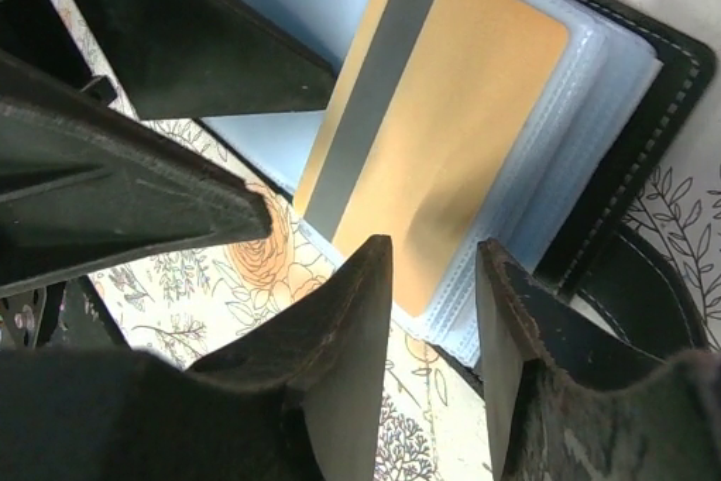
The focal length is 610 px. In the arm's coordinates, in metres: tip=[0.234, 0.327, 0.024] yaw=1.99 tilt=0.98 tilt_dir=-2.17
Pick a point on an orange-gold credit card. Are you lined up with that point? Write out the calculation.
Orange-gold credit card: at (457, 50)
Spot straight below the gripper: (449, 246)
Gap right in the picture ≈ 0.004 m
Gap up in the picture ≈ 0.049 m
Picture right, in the arm's axes = (cos(yaw), sin(yaw)) = (cos(1.99), sin(1.99)) = (-0.407, 0.913)
Picture up, in the arm's axes = (-sin(yaw), cos(yaw)) = (-0.913, -0.407)
Move = gap right * picture right + gap up * picture up = 0.004 * (-0.407, 0.913) + 0.049 * (-0.913, -0.407) = (-0.046, -0.016) m
Goal = tip + move = (0.234, 0.327) + (-0.046, -0.016) = (0.188, 0.311) m
Length of the move = sqrt((-0.046)^2 + (-0.016)^2) = 0.049 m
Lined up (within 0.02 m)? 0.049 >= 0.02, so no
